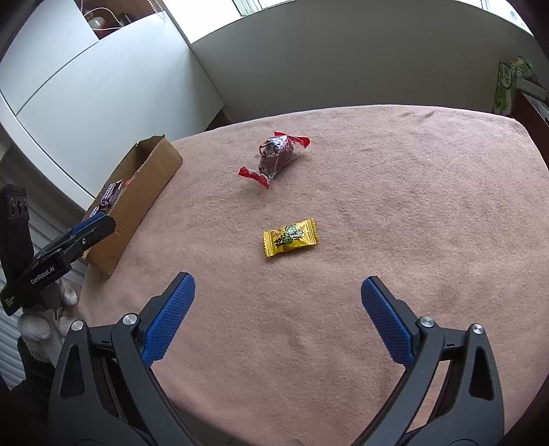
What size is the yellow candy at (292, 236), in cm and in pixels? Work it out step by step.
Real size ≈ 4.8 cm
Opposite edges: (264, 244), (316, 230)
Apparent size = √((316 - 264)² + (244 - 230)²) = 54 px
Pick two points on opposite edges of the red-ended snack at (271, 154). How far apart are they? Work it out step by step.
Real size ≈ 3.7 cm
Opposite edges: (261, 144), (284, 166)
Apparent size = √((284 - 261)² + (166 - 144)²) = 32 px
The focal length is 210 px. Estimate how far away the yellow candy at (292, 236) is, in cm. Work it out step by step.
Depth = focal length · real size / apparent size = 210 · 4.8 / 54 = 18.7 cm
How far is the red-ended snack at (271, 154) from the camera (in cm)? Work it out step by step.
Depth = focal length · real size / apparent size = 210 · 3.7 / 32 = 24.3 cm
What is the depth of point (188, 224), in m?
0.26
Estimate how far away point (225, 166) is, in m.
0.29
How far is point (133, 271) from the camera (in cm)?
24.9
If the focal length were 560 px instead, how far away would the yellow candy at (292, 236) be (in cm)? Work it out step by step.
Depth = focal length · real size / apparent size = 560 · 4.8 / 54 = 49.8 cm
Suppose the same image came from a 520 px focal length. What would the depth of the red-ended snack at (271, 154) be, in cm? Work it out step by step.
Depth = focal length · real size / apparent size = 520 · 3.7 / 32 = 60.1 cm
